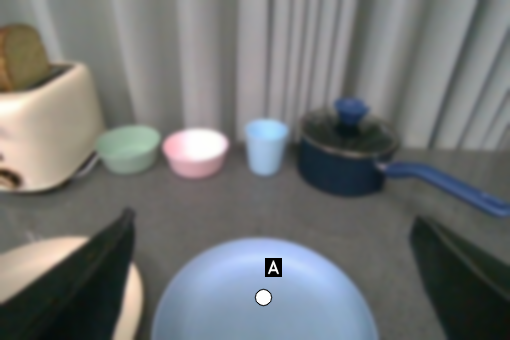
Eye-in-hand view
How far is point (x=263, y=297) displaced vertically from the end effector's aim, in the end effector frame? down 10.7 inches
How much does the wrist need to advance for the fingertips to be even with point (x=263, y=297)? approximately 6.7 inches
